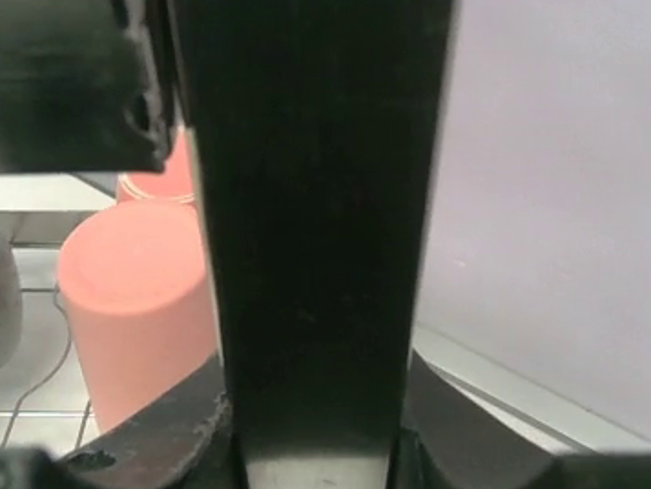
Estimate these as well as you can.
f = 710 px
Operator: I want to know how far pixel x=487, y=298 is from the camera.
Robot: about 399 mm
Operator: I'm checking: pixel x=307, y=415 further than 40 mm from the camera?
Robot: yes
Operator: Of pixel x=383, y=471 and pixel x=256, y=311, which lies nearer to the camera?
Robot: pixel x=256, y=311
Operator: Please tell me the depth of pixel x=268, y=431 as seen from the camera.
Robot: about 90 mm
